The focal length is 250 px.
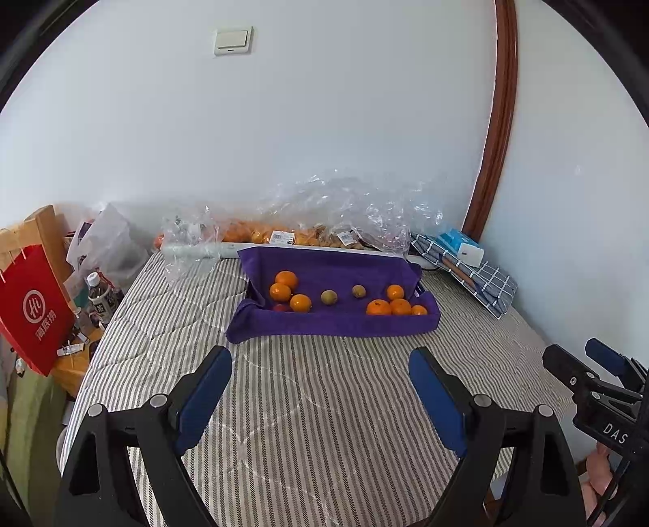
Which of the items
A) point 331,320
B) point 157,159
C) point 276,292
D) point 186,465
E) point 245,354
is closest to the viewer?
point 186,465

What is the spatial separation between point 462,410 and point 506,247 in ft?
2.639

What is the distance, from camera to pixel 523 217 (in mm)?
548

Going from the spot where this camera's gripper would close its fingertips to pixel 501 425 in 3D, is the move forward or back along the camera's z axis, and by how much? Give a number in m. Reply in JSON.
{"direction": "back", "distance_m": 0.076}

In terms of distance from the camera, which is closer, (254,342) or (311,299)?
(254,342)

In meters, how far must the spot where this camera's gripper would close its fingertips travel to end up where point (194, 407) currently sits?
0.075

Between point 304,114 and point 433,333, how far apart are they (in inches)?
22.65

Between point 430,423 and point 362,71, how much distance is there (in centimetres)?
75.3

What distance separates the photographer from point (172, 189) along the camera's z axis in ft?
1.840

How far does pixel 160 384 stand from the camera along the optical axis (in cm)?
25.4

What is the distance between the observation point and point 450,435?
64 mm

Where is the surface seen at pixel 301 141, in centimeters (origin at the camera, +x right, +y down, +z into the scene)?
(-4.8, -35.5, 56.1)

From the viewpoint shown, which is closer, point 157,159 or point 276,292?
point 276,292

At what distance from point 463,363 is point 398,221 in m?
0.364

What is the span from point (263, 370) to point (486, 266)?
26.53 inches

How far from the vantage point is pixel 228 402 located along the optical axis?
0.850 ft

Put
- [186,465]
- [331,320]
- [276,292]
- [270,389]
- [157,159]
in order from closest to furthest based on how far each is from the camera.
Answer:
[186,465] → [270,389] → [331,320] → [276,292] → [157,159]

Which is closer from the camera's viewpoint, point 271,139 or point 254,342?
point 254,342

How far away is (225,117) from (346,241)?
0.445 metres

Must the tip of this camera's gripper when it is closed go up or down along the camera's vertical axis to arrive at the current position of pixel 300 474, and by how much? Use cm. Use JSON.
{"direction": "down", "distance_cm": 16.4}

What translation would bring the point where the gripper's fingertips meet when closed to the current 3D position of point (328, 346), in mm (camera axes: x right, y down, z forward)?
(12, 61, 232)

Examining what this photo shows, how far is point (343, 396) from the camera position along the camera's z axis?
0.956 feet

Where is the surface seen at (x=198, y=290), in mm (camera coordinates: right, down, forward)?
(-228, 16, 425)

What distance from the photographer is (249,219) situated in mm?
619

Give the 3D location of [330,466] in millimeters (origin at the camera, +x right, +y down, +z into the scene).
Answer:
(10, 196, 211)

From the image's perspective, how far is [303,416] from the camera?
10.29 inches

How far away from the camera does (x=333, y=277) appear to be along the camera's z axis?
50.8cm
